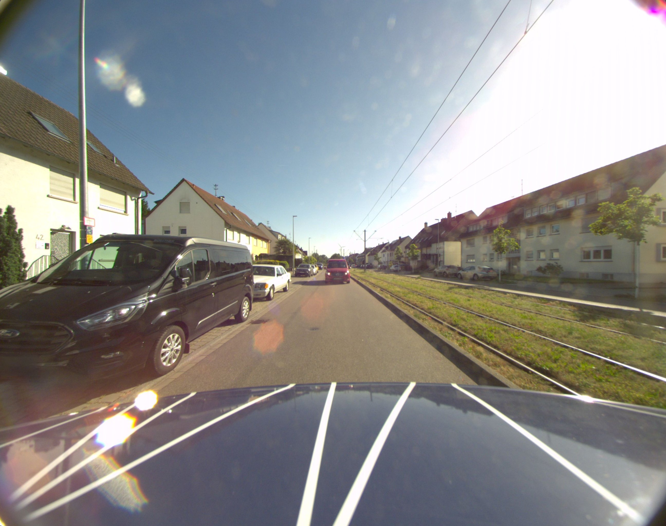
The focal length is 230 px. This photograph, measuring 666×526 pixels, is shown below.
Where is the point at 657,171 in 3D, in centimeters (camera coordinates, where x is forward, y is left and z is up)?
(1804, -2492, 721)

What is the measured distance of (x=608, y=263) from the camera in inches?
770

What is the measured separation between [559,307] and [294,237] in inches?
1202

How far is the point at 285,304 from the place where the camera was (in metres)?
9.56

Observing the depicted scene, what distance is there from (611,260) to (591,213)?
4.16 metres

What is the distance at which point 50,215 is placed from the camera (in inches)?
391

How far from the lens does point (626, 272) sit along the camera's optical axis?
1835 centimetres

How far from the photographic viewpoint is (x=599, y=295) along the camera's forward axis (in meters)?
12.5

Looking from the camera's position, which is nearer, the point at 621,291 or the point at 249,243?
the point at 621,291

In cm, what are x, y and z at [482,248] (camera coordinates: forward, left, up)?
(3590, -2280, 266)

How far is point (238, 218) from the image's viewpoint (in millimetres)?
32739

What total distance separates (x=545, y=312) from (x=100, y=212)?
66.0 ft

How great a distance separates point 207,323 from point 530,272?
34383mm

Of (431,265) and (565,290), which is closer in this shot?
(565,290)

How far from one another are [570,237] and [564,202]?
12.4 ft

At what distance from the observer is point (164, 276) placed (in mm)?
3455

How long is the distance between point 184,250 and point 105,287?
110 cm

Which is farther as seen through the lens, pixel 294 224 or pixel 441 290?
pixel 294 224

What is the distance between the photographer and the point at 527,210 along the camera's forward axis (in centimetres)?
2812

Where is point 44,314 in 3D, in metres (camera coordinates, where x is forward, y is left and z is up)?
(2.50, 3.11, -0.53)

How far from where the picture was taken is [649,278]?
1774 centimetres

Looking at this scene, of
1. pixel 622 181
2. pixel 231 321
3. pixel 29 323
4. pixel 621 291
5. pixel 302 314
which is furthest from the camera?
pixel 622 181

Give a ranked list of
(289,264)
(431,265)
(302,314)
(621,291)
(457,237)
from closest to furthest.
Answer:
(302,314)
(621,291)
(289,264)
(457,237)
(431,265)
